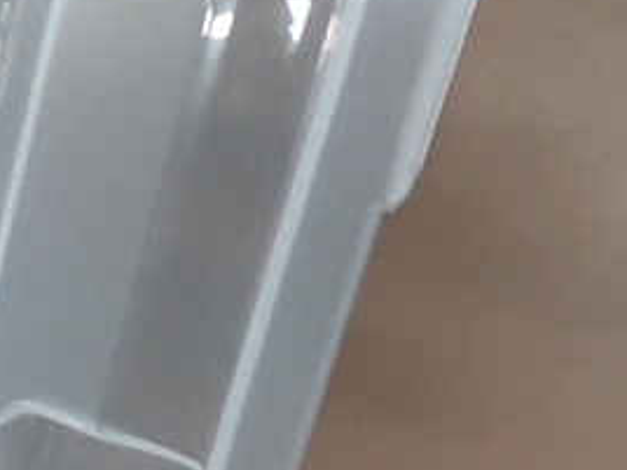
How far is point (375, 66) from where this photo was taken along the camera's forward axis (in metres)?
0.150

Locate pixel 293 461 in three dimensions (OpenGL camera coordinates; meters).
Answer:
(-0.004, -0.042, -0.163)

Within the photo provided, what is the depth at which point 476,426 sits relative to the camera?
314 mm

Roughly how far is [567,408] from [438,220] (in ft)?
0.258

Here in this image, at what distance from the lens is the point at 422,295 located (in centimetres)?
31.4

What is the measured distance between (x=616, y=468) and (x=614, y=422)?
1.7 centimetres

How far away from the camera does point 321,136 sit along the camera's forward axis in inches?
5.97

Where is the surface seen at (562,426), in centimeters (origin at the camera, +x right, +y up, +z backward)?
(8.7, -6.7, -30.7)

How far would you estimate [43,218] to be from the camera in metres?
0.248

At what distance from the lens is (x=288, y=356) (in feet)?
0.519

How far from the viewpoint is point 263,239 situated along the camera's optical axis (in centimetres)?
27.5

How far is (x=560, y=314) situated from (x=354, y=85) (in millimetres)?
180

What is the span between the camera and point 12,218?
244mm

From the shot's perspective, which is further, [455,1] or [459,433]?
[459,433]

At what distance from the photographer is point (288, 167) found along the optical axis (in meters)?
0.269

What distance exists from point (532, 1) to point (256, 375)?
0.190 m

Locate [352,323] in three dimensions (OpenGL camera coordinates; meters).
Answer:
(0.014, -0.032, -0.320)

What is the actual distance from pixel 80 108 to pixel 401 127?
120 millimetres

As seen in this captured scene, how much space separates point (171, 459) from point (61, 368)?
0.042 m

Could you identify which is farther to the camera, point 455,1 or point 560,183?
point 560,183
